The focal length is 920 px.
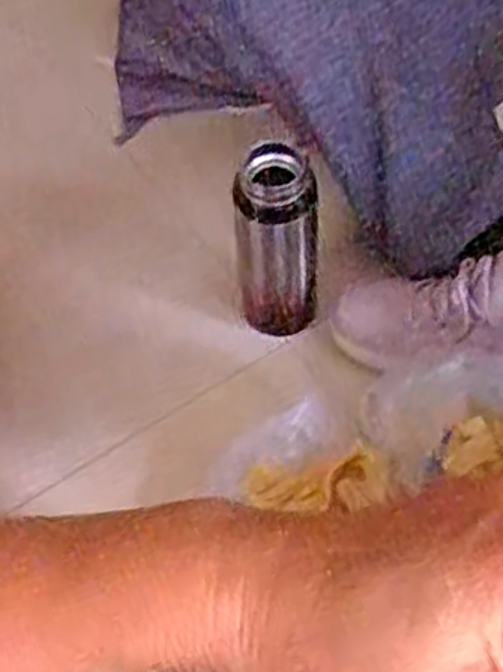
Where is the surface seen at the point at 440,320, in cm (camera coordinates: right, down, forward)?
(17.0, -1.3, 84.0)

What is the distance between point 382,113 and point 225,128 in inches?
6.70

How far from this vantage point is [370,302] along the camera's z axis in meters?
0.881

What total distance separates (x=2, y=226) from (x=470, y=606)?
1.184 metres

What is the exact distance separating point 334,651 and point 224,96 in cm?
89.3

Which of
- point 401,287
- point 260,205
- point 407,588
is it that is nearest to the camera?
point 407,588

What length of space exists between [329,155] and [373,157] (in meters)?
0.048

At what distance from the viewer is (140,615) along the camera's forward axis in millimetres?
230

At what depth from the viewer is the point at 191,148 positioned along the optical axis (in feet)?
3.462

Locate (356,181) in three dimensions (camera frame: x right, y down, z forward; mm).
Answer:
(114, -166, 1029)

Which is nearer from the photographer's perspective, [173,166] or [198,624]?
[198,624]

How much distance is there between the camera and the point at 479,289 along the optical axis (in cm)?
82.1

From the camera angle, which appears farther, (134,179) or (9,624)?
(134,179)

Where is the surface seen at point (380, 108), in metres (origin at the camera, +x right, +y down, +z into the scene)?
(0.135, -0.236, 1.005)

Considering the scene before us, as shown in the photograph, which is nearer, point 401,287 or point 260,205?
point 260,205

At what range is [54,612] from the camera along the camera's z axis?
23.6 cm

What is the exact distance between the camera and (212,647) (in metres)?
0.221

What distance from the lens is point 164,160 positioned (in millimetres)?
1081

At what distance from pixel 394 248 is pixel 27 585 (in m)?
0.691

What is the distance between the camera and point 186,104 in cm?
105.5

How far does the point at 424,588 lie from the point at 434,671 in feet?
0.061

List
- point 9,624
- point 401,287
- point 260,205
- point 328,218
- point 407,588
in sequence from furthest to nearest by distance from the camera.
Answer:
point 328,218 > point 401,287 > point 260,205 > point 9,624 > point 407,588

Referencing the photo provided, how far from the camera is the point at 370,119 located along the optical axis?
3.291ft
